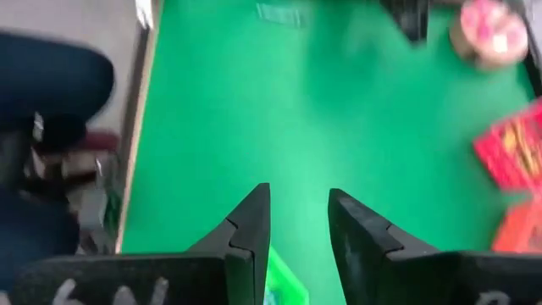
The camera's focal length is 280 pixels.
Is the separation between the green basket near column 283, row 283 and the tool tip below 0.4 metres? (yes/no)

yes

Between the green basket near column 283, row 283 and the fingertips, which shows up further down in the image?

the green basket near column 283, row 283

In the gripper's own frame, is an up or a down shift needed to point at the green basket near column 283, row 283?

down

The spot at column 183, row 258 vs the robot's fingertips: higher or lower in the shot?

lower

